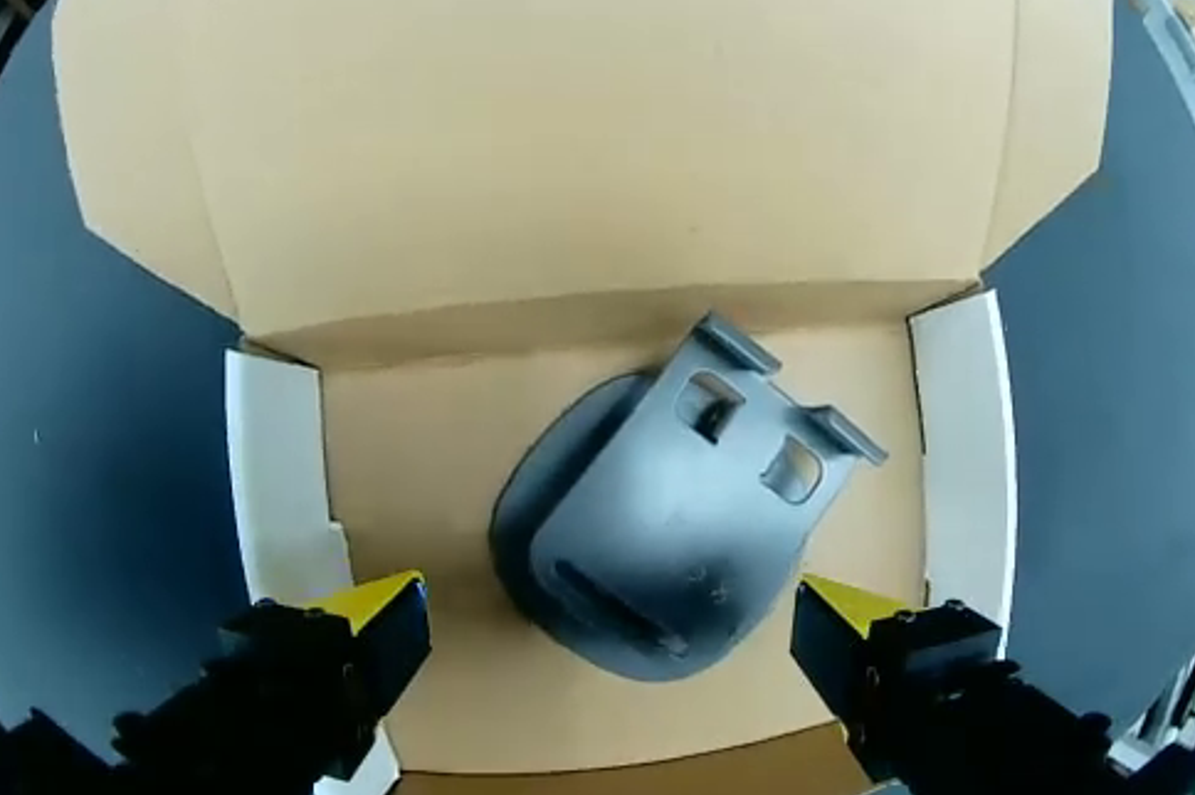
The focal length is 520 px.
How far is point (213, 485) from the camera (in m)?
0.132
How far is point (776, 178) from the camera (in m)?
0.091
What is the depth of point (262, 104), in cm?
6.6
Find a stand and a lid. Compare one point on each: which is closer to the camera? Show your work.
Stand: at (660, 522), depth ≈ 12.2 cm
Lid: at (564, 141), depth ≈ 8.2 cm
Comparison: 8.2 < 12.2
Closer: lid
